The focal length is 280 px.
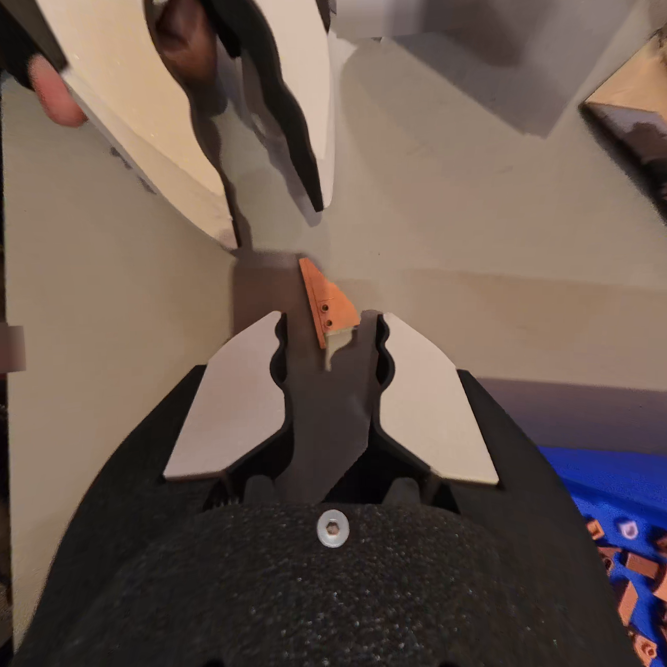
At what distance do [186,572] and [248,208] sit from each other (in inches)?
6.09

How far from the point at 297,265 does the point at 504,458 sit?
12.4 cm

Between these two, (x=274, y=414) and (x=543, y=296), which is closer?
(x=274, y=414)

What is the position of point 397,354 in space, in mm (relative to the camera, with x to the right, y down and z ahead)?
(23, 7, 99)

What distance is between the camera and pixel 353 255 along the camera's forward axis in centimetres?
15.4

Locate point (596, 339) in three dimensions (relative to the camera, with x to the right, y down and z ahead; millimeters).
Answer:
(146, 4, 155)

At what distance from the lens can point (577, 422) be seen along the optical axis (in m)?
0.152

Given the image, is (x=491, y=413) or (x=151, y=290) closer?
(x=491, y=413)

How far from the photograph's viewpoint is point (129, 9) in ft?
0.230

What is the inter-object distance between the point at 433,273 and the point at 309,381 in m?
0.090

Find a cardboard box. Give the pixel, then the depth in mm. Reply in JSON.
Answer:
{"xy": [631, 126], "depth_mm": 150}

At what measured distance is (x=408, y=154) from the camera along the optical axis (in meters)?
0.160

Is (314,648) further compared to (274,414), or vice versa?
(274,414)

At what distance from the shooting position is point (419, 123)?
0.530ft

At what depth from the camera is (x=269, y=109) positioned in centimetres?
10.6

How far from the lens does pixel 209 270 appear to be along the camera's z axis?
15.0cm

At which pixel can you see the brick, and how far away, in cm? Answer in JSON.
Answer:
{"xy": [326, 299], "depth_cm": 14.4}

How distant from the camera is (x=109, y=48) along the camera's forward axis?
7.0cm
